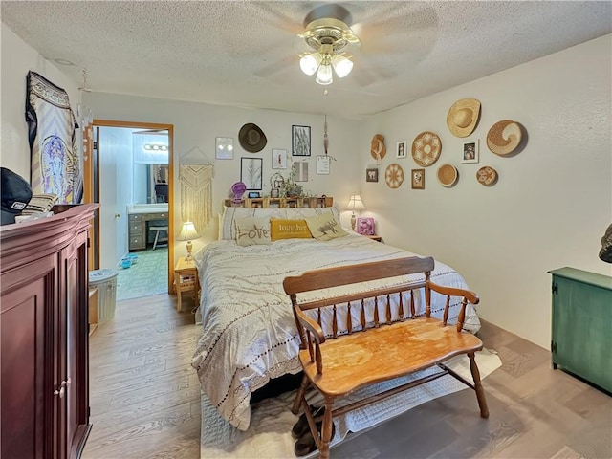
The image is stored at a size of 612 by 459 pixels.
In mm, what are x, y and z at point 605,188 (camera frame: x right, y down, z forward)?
(2109, -286, 2125)

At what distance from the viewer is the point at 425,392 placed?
2006mm

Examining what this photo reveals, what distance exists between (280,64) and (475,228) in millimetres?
2420

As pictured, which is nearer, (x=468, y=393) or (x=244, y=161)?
(x=468, y=393)

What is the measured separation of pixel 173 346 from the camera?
8.45 ft

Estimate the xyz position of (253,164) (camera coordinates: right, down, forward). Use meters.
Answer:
(-0.70, -0.86, 4.04)

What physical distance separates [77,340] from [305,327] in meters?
1.09

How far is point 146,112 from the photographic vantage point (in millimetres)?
3521

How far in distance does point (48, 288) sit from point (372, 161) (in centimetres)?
412

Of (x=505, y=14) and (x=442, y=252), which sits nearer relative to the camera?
(x=505, y=14)

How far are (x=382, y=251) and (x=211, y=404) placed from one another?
1.95m

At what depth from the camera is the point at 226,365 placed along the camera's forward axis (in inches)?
63.9

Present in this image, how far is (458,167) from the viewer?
3.19 meters

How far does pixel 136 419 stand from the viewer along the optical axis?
177cm

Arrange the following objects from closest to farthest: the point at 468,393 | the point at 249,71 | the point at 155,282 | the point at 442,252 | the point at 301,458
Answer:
the point at 301,458
the point at 468,393
the point at 249,71
the point at 442,252
the point at 155,282

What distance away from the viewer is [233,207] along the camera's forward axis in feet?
12.5

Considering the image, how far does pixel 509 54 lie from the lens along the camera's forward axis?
2346mm

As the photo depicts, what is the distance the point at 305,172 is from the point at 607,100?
10.2 feet

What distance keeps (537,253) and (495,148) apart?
1.00m

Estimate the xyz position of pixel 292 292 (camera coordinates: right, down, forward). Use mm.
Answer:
(-76, 345, 1665)

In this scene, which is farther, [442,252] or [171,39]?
[442,252]

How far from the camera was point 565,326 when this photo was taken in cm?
218

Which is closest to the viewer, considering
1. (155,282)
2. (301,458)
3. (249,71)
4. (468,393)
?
(301,458)
